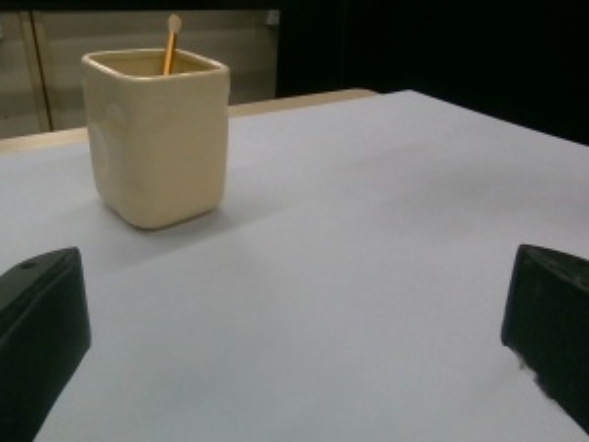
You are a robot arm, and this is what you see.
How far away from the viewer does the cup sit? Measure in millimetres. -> 280 millimetres.
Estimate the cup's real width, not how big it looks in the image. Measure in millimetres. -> 99 millimetres.
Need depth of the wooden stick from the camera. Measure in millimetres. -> 335 millimetres.
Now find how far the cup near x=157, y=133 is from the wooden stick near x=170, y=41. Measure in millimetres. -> 99 millimetres.
